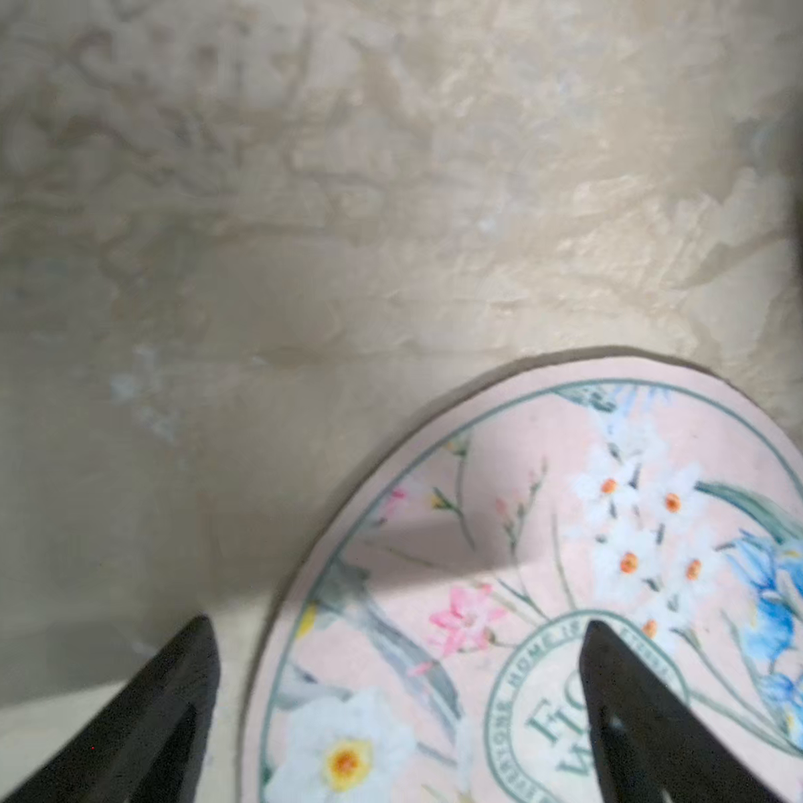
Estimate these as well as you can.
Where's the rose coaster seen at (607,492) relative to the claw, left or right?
Easy: right.
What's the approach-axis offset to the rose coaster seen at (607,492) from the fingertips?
Roughly 0.026 metres.
